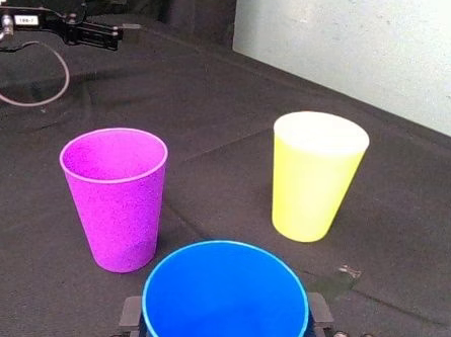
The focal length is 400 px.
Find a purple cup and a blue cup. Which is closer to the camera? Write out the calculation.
Purple cup: at (115, 166), depth ≈ 27.7 cm
Blue cup: at (225, 306), depth ≈ 19.7 cm
Comparison: 19.7 < 27.7
Closer: blue cup
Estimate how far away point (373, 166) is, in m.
0.394
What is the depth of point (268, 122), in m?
0.466
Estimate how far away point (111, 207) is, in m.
0.227
